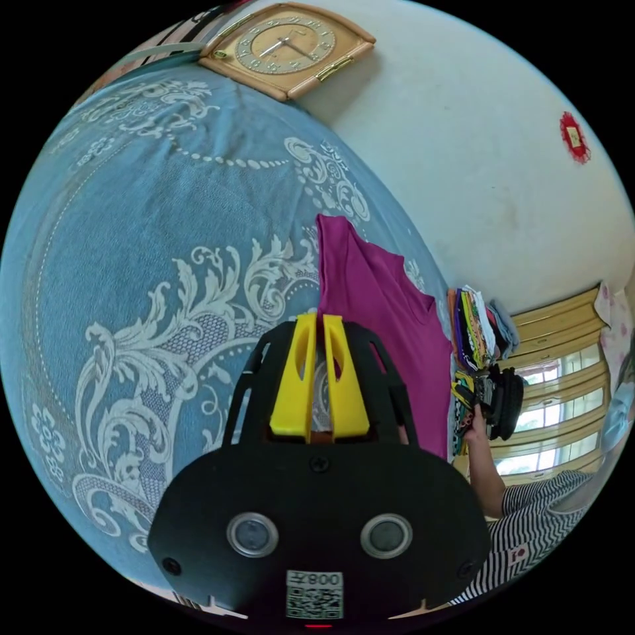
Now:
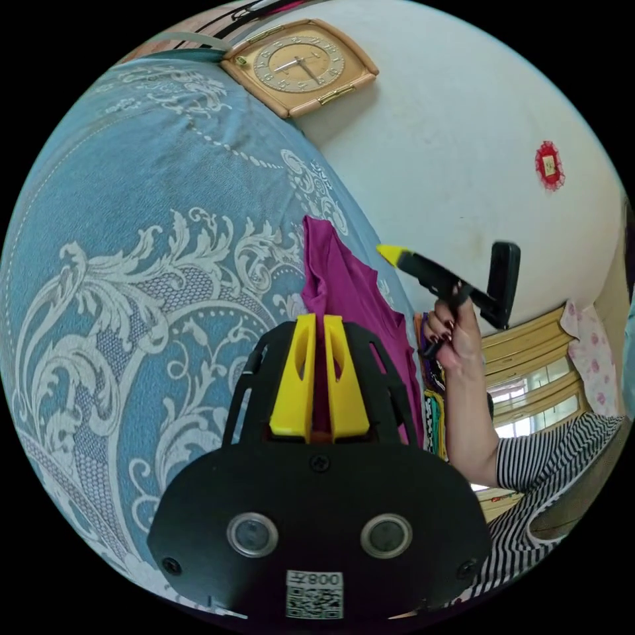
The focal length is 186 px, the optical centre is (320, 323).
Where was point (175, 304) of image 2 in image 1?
[198, 354]
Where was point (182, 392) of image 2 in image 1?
[216, 423]
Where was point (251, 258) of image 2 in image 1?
[261, 285]
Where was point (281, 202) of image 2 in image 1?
[289, 206]
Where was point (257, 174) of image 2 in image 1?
[258, 180]
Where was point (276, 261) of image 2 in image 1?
[288, 279]
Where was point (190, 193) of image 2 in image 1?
[189, 232]
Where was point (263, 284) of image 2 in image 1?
[276, 309]
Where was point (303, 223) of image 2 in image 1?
[316, 223]
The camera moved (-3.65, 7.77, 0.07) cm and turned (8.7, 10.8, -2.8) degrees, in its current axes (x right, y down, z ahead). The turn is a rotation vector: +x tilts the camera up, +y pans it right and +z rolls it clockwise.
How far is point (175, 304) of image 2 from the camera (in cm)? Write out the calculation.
In image 1: (198, 354)
Lens distortion: too large to triangulate
Depth ~ 16.1 cm
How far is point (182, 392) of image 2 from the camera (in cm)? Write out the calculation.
In image 1: (216, 423)
Lens distortion: too large to triangulate
Depth ~ 14.3 cm
